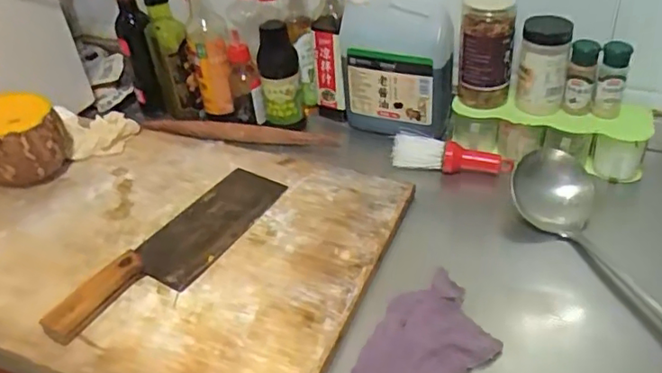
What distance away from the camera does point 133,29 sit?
92.7 cm

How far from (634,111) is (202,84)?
652mm

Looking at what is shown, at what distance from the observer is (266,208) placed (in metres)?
0.79

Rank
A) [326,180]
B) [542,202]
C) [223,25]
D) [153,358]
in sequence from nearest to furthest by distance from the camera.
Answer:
[153,358] → [542,202] → [326,180] → [223,25]

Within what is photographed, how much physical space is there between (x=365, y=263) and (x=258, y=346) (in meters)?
0.16

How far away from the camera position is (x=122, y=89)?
41.27 inches

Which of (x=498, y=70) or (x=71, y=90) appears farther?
(x=71, y=90)

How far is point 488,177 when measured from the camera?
819 mm

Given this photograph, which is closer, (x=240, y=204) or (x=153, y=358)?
(x=153, y=358)

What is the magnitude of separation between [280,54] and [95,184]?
0.33 m

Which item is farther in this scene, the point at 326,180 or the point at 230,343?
the point at 326,180

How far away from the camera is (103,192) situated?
85.1 centimetres

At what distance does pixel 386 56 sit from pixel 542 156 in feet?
0.85

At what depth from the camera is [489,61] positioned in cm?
77.6

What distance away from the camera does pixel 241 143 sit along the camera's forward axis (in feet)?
3.03

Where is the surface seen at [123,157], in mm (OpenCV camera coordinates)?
(-310, -45, 891)

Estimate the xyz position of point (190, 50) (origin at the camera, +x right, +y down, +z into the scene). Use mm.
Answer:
(-219, -215, 914)

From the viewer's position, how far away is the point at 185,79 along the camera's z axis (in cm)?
93.7

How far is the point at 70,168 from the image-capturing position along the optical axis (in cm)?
88.9

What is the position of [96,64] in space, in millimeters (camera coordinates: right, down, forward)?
(-452, -238, 1143)

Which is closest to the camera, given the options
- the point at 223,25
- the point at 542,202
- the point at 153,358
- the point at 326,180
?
the point at 153,358

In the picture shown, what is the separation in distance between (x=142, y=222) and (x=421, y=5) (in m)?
0.48

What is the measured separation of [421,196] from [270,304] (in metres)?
0.28
